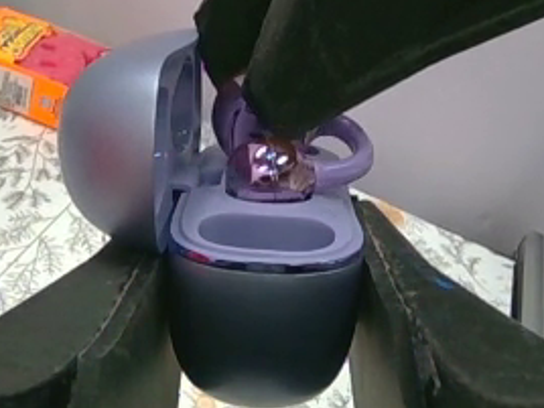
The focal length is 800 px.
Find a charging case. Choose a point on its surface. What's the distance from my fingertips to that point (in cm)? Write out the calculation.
Where the fingertips would meet: at (267, 215), depth ~ 14.9 cm
Charging case: at (264, 275), depth ~ 9.8 cm
Ahead = object depth - fingertip depth = 9.8 - 14.9 = -5.1 cm
Right of the fingertips ~ 0.0 cm
Down from the fingertips ~ 0.1 cm
Total distance = sqrt(ahead**2 + right**2 + down**2) = sqrt((-5.1)**2 + 0.0**2 + 0.1**2) = 5.1 cm
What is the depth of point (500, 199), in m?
0.75
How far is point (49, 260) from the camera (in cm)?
51.7
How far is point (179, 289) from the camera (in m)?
0.11
